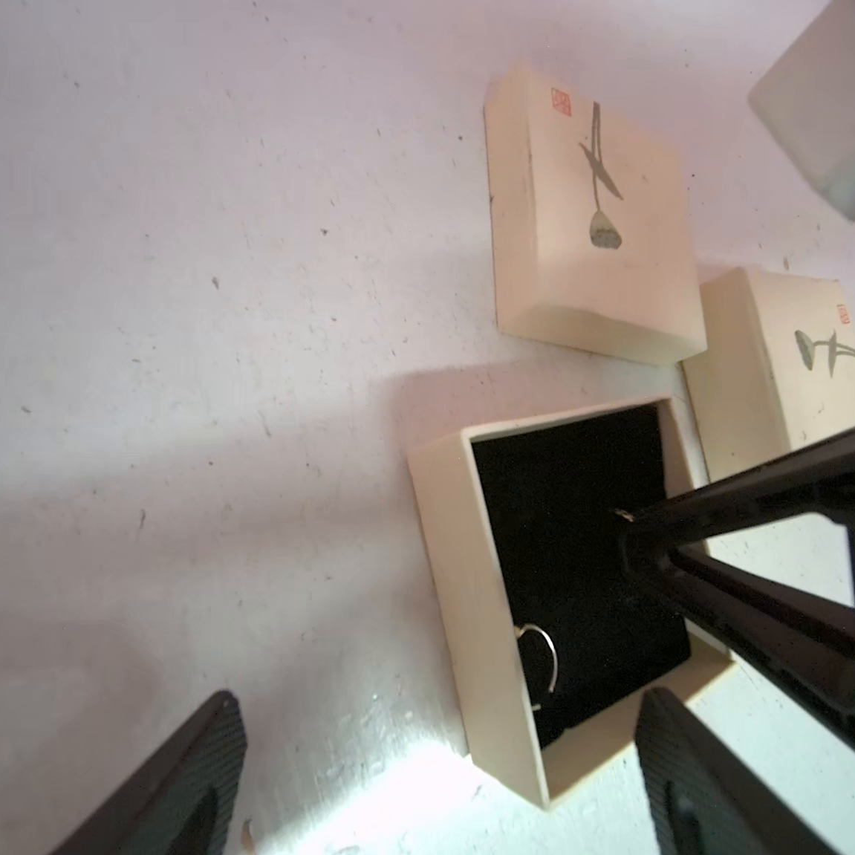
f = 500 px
(1) Determine whether the gripper is lined up with the box at (597, 283) to a tolerance of 4 centimetres. Return a boolean.
Solution: false
(2) How far ahead of your fingertips is the box at (597, 283), counting only the way the gripper faces? In cm, please.
Solution: 11.4 centimetres
